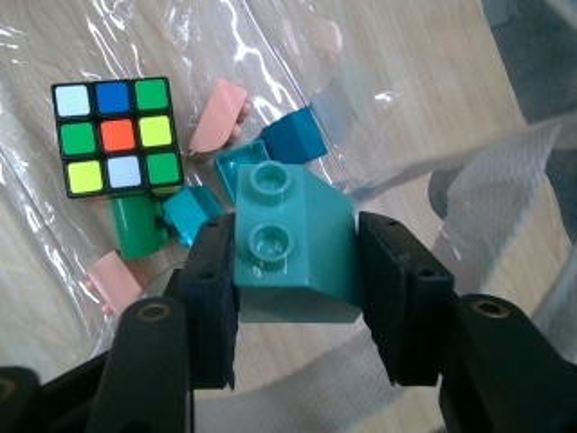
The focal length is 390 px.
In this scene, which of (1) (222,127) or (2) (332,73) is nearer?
(1) (222,127)

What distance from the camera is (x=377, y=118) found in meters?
0.292

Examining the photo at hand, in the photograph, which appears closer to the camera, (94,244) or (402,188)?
(94,244)

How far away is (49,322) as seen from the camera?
22.5cm

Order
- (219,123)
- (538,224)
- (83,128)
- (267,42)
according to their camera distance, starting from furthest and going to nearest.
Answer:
(538,224), (267,42), (219,123), (83,128)

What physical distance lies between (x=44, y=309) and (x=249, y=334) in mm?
127

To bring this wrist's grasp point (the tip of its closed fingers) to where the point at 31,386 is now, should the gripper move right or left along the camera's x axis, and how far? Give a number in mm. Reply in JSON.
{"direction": "left", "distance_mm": 38}

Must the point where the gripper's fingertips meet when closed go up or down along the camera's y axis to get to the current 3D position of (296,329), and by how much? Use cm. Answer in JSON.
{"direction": "down", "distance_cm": 7.1}

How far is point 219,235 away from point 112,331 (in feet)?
0.609

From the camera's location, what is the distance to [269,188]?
91 millimetres

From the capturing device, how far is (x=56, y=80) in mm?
230

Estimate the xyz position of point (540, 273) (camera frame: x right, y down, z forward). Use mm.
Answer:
(204, 46, 329)

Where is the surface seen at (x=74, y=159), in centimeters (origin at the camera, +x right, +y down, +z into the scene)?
(-10.2, -2.7, 18.0)

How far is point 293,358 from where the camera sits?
26.8 cm

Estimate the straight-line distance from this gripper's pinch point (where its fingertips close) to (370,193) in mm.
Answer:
182

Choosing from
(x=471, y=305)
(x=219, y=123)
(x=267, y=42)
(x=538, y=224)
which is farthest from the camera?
(x=538, y=224)

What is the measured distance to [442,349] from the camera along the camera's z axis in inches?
2.97

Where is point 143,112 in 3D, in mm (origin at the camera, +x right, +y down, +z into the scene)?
(-72, -51, 189)

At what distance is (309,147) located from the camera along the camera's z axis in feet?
0.788

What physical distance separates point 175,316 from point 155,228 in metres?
0.160

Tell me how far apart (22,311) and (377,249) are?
8.92 inches

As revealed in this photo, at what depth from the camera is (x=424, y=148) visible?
0.992 ft

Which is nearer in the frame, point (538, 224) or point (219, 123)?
point (219, 123)

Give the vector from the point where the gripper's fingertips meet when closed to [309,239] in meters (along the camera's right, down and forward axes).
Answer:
(0.002, -0.002, -0.027)

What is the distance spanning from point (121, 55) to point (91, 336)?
0.176 meters

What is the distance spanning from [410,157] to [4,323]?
0.947 feet

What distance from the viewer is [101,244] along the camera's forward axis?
0.771 feet
